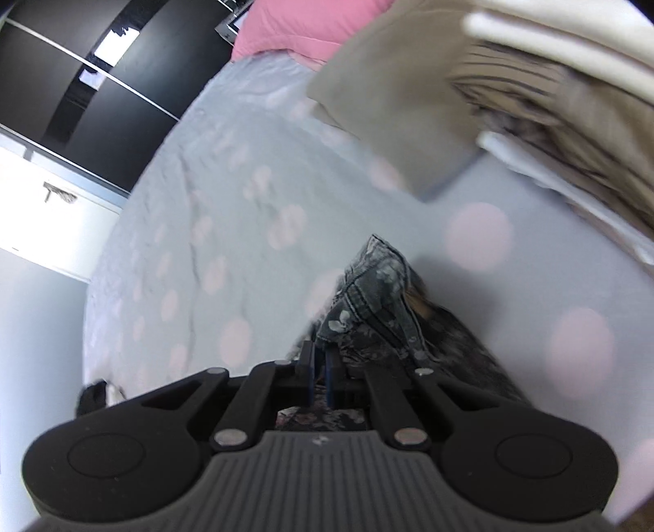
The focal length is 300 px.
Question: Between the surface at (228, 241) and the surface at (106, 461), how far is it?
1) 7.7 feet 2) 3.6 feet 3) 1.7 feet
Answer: 3) 1.7 feet

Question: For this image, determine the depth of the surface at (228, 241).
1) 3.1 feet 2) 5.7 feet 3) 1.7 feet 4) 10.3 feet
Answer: 3) 1.7 feet

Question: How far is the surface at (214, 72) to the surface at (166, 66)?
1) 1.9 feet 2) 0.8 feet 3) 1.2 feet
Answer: 3) 1.2 feet

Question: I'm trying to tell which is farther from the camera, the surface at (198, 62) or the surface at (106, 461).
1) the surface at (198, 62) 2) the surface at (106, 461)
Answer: 1) the surface at (198, 62)

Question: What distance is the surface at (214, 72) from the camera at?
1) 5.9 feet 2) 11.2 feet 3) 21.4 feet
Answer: 1) 5.9 feet

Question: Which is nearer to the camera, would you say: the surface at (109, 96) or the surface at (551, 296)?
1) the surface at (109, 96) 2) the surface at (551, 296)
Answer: 2) the surface at (551, 296)

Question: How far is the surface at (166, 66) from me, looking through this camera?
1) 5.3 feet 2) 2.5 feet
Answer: 1) 5.3 feet

